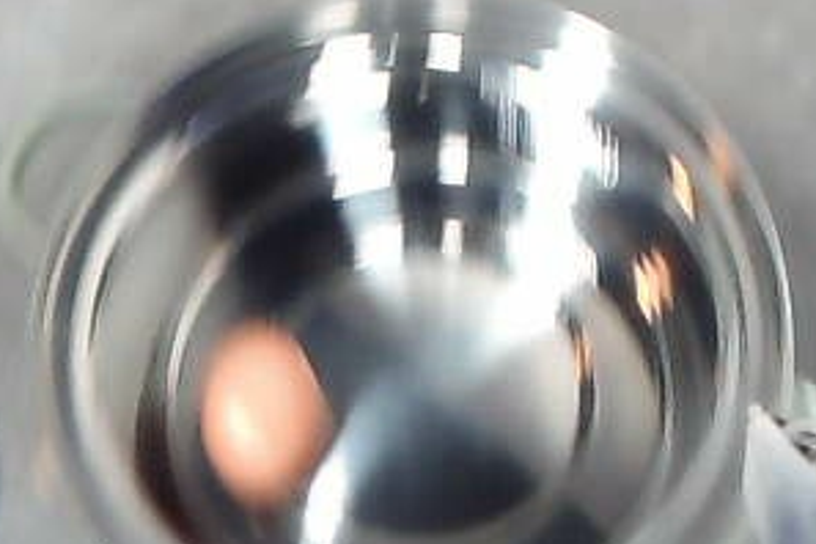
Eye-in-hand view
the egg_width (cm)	5.1
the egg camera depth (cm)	44.0
